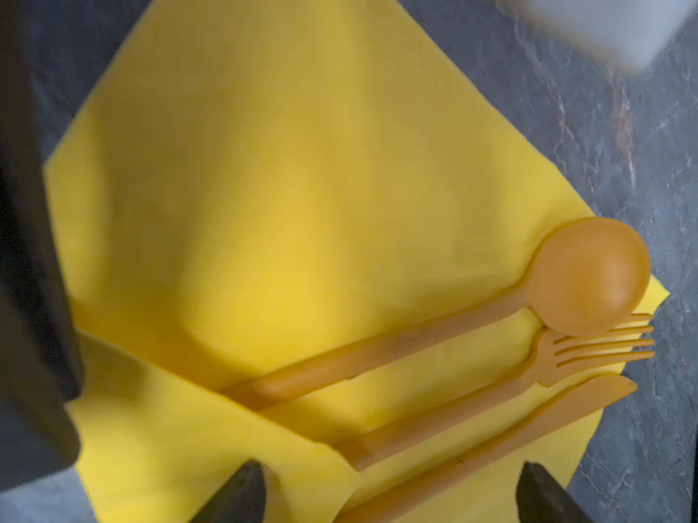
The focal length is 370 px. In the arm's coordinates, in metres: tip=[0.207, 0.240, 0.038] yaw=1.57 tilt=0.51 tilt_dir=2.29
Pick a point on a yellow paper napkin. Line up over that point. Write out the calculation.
Yellow paper napkin: pixel (283, 183)
Spot straight below the gripper: (356, 438)
Offset right in the image: about -0.018 m
Offset up in the image: about 0.072 m
Image right, in the arm's axes = (cos(yaw), sin(yaw)) = (cos(1.57), sin(1.57)) = (0.001, 1.000)
Image up, in the arm's axes = (-sin(yaw), cos(yaw)) = (-1.000, 0.001)
Move = offset right * image right + offset up * image up = -0.018 * (0.001, 1.000) + 0.072 * (-1.000, 0.001) = (-0.072, -0.018) m
Target = tip + move = (0.207, 0.240) + (-0.072, -0.018) = (0.135, 0.222) m
Distance to move = sqrt((-0.072)^2 + (-0.018)^2) = 0.074 m
Lined up before moving (within 0.02 m)? 0.074 >= 0.02, so no
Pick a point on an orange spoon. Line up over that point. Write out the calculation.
Orange spoon: pixel (589, 276)
Spot straight below the gripper: (356, 438)
Offset right in the image: about 0.082 m
Offset up in the image: about 0.044 m
Image right, in the arm's axes = (cos(yaw), sin(yaw)) = (cos(1.57), sin(1.57)) = (0.001, 1.000)
Image up, in the arm's axes = (-sin(yaw), cos(yaw)) = (-1.000, 0.001)
Move = offset right * image right + offset up * image up = 0.082 * (0.001, 1.000) + 0.044 * (-1.000, 0.001) = (-0.044, 0.082) m
Target = tip + move = (0.207, 0.240) + (-0.044, 0.082) = (0.163, 0.322) m
Distance to move = sqrt((-0.044)^2 + 0.082^2) = 0.093 m
Lined up before moving (within 0.02 m)? 0.093 >= 0.02, so no
